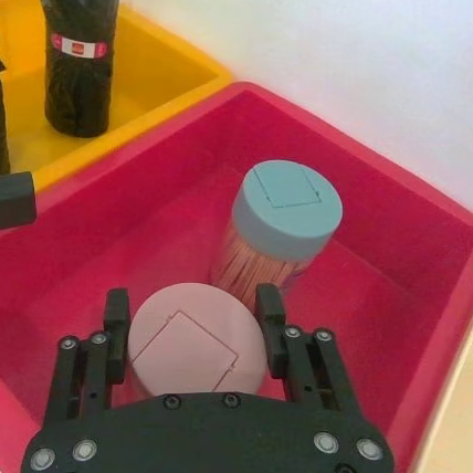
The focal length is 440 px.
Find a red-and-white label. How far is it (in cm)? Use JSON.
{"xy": [85, 50], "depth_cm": 26.9}
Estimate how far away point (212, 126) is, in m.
0.272
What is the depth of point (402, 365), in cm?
18.8
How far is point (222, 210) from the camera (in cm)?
29.0
